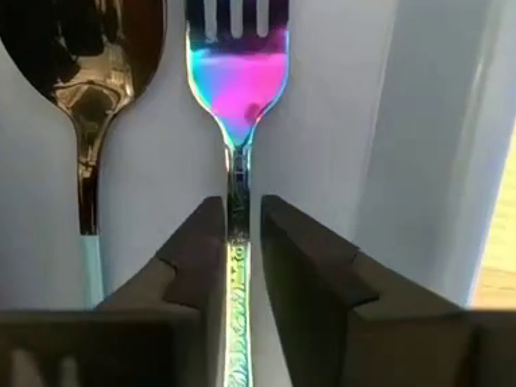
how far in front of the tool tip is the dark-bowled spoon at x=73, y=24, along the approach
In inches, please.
around 0.3 in
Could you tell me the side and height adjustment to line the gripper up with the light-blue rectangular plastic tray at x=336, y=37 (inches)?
right 0.9 in and up 1.7 in
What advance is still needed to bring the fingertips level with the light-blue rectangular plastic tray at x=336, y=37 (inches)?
around 0.6 in
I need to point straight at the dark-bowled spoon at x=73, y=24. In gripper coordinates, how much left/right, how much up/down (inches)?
left 1.6 in and up 1.8 in
